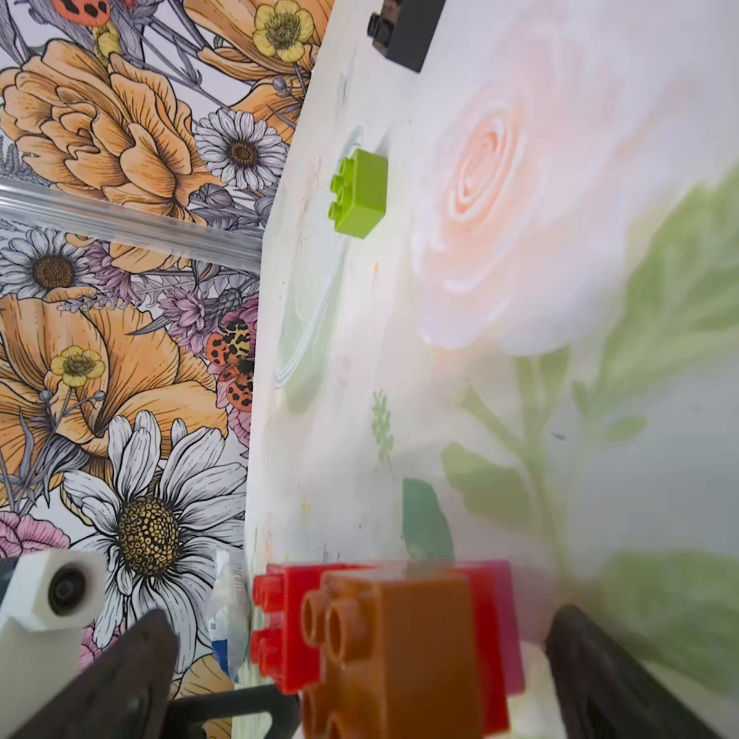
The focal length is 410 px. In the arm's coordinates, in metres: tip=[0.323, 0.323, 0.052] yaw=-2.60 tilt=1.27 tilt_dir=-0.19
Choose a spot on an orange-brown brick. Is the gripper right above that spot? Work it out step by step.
Orange-brown brick: at (418, 668)
Going straight down, the gripper lands at: (526, 602)
Gap right in the image ≈ 0.024 m (as if seen from straight overhead; perspective puts the point's pixel left of the landing spot)
Gap up in the image ≈ -0.001 m
Image right, in the arm's axes = (cos(yaw), sin(yaw)) = (cos(-2.60), sin(-2.60)) = (-0.857, -0.516)
Image up, in the arm's axes = (-sin(yaw), cos(yaw)) = (0.516, -0.857)
Move = gap right * image right + gap up * image up = 0.024 * (-0.857, -0.516) + (-0.001) * (0.516, -0.857) = (-0.021, -0.012) m
New position = tip + move = (0.323, 0.323) + (-0.021, -0.012) = (0.302, 0.311) m
Distance to move = sqrt((-0.021)^2 + (-0.012)^2) = 0.024 m
Lined up (within 0.02 m)? 0.024 >= 0.02, so no
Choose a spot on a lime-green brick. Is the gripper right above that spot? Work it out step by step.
Lime-green brick: at (361, 180)
Going straight down, the gripper lands at: (526, 602)
Gap right in the image ≈ -0.087 m
Gap up in the image ≈ 0.182 m
Image right, in the arm's axes = (cos(yaw), sin(yaw)) = (cos(-2.60), sin(-2.60)) = (-0.857, -0.516)
Image up, in the arm's axes = (-sin(yaw), cos(yaw)) = (0.516, -0.857)
Move = gap right * image right + gap up * image up = -0.087 * (-0.857, -0.516) + 0.182 * (0.516, -0.857) = (0.168, -0.111) m
New position = tip + move = (0.323, 0.323) + (0.168, -0.111) = (0.491, 0.212) m
Distance to move = sqrt(0.168^2 + (-0.111)^2) = 0.201 m
Lined up (within 0.02 m)? 0.201 >= 0.02, so no
